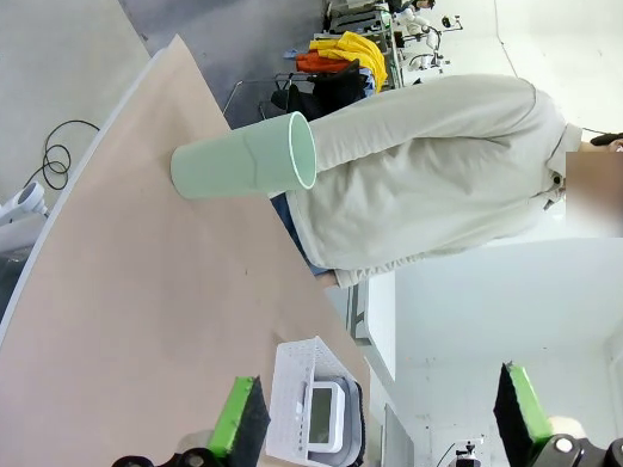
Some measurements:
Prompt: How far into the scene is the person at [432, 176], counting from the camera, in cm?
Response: It's 86.8 cm away.

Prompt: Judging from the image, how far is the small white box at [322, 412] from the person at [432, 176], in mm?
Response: That's roughly 517 mm.

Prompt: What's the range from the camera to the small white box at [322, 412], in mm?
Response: Approximately 780 mm.

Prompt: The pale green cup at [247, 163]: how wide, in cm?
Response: Somewhere near 7.4 cm.

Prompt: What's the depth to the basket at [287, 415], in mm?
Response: Maybe 655 mm.

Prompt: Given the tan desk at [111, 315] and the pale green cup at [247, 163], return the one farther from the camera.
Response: I think the pale green cup.

